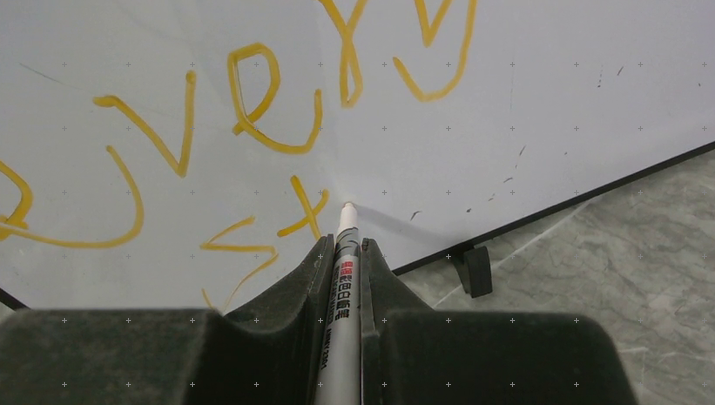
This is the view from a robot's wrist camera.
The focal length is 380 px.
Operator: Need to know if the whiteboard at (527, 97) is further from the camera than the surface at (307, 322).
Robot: Yes.
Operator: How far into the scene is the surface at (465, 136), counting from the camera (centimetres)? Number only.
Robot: 18.1
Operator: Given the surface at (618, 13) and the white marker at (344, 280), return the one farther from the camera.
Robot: surface at (618, 13)
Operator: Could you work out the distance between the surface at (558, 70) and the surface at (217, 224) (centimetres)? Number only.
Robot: 17.6
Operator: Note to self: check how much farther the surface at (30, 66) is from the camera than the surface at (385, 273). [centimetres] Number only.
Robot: 2.4
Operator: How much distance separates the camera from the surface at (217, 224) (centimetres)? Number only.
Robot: 18.2
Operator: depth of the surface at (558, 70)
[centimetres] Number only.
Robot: 17.1
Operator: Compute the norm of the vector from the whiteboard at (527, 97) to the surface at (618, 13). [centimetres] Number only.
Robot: 5.0
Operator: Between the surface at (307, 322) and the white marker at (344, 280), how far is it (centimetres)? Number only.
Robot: 4.0
